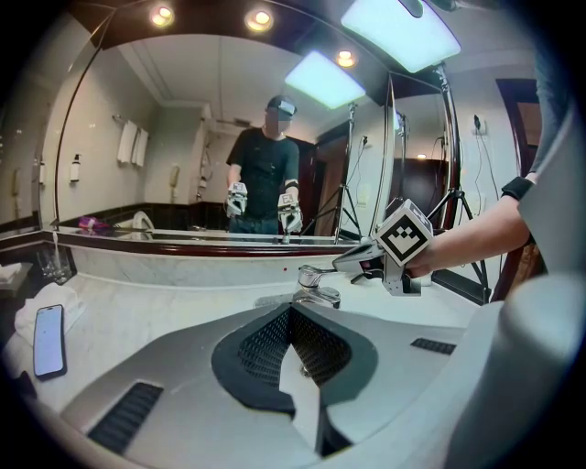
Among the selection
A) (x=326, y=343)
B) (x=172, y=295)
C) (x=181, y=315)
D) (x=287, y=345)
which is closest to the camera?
(x=326, y=343)

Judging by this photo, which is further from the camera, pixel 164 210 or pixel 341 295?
pixel 164 210

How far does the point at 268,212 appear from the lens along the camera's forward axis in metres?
1.051

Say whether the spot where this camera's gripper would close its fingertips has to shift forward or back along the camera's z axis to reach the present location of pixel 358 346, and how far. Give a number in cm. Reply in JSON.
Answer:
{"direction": "back", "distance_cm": 6.1}

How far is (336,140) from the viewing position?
1712 millimetres

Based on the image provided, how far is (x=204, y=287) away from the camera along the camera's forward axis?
34.4 centimetres

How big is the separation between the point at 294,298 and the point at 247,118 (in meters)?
2.164

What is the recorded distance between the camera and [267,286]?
0.414 m

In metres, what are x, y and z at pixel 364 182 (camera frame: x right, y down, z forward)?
(0.580, -0.385, 0.946)

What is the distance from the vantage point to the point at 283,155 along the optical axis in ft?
3.073

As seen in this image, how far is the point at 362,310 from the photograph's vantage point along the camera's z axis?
344mm

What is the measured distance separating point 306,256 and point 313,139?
2.105 m

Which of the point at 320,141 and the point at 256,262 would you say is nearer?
the point at 256,262

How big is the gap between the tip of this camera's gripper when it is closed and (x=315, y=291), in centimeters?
23.9

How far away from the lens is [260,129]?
85.6 centimetres

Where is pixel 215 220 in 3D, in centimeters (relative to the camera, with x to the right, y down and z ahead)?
(-114.7, -19.5, 199.3)

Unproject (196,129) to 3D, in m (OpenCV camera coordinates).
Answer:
(-1.074, -1.196, 1.189)

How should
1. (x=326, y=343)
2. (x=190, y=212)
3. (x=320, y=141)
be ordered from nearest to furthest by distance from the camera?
(x=326, y=343) < (x=190, y=212) < (x=320, y=141)

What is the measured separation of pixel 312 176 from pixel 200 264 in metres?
2.104

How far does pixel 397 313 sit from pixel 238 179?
1066mm

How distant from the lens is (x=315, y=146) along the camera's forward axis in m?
1.932

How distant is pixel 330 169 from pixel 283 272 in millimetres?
2030

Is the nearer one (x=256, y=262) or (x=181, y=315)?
(x=181, y=315)

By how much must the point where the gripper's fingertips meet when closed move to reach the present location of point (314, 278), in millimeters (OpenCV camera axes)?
(55, 60, 223)

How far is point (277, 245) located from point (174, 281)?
319mm

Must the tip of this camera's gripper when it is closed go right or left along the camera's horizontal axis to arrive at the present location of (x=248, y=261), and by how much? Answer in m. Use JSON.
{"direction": "left", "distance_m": 0.123}

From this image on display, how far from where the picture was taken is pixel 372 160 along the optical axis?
877 millimetres
